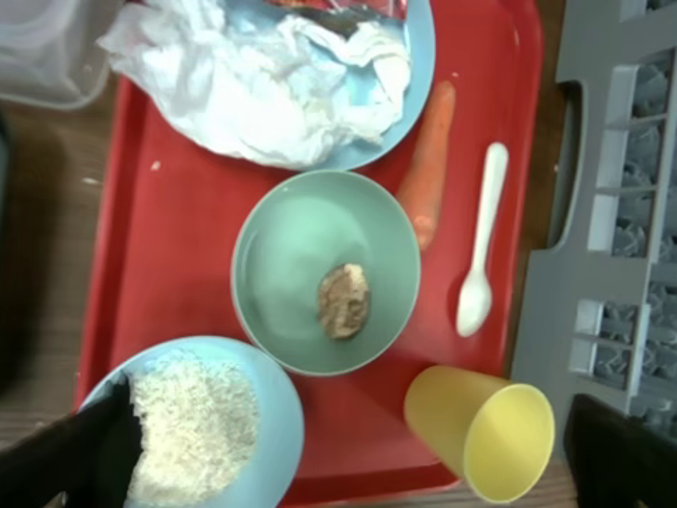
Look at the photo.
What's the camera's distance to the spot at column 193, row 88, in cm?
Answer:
around 22.9 cm
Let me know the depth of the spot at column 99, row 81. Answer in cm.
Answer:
around 24.8 cm
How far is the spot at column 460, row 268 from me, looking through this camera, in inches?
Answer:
around 14.3 in
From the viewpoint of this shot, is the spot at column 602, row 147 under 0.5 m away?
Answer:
yes
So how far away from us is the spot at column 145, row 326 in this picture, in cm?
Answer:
around 27.0 cm
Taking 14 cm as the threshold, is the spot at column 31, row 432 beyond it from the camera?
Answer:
yes
